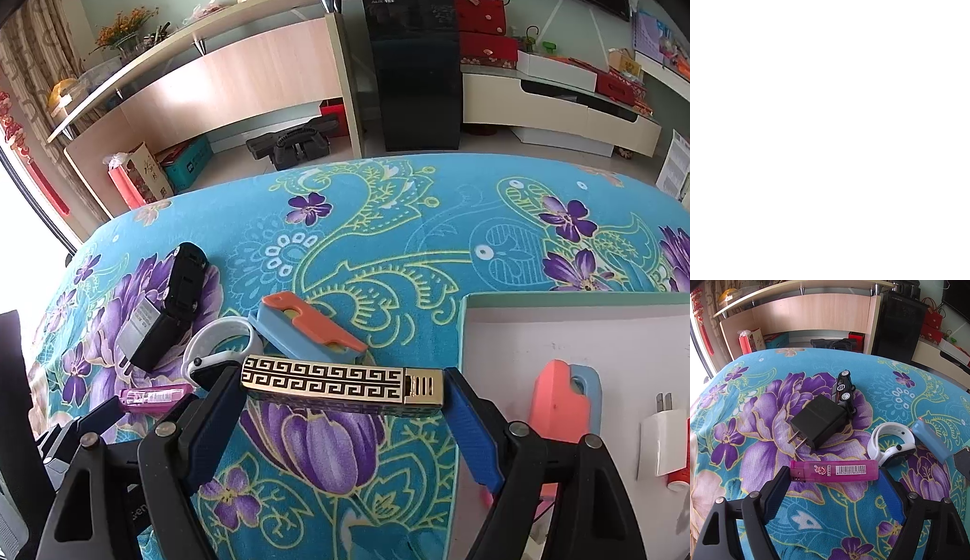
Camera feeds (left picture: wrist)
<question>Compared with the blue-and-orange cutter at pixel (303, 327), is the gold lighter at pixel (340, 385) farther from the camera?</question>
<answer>No</answer>
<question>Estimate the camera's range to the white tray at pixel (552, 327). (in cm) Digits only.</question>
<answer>15.6</answer>
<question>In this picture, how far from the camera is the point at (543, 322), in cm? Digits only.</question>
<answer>15.9</answer>
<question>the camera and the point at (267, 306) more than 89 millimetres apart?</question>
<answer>Yes</answer>
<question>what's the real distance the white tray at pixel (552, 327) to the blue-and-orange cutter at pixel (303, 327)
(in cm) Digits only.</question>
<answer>16.4</answer>
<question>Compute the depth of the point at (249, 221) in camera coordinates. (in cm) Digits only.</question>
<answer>27.0</answer>
